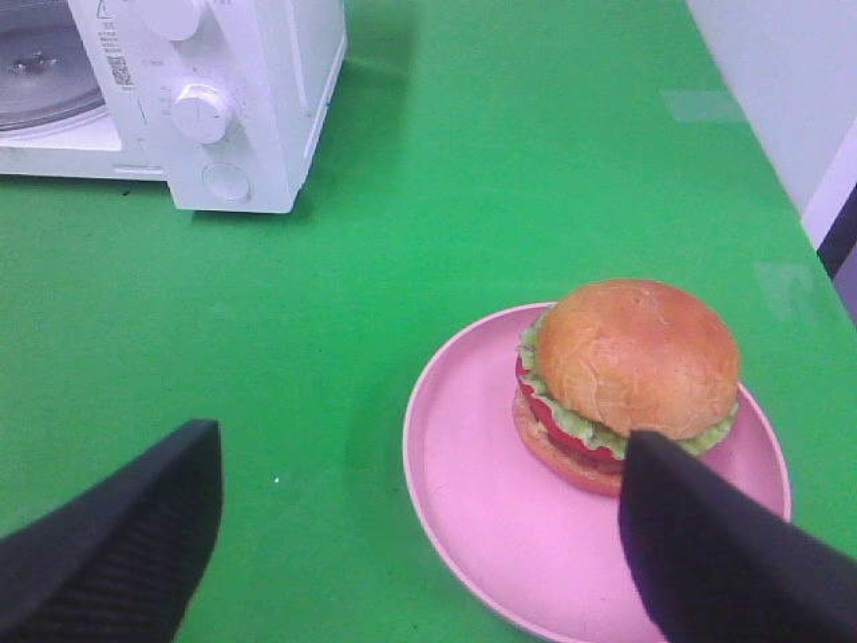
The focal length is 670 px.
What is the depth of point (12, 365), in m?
0.458
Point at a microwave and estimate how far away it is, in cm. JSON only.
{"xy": [201, 97], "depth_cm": 43.6}
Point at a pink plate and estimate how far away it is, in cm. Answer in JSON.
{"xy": [530, 543], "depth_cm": 37.7}
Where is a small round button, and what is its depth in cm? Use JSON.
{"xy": [174, 19], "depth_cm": 39.6}
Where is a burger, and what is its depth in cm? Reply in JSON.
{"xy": [630, 355], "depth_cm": 35.1}
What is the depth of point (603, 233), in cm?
54.2
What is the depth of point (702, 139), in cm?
62.2
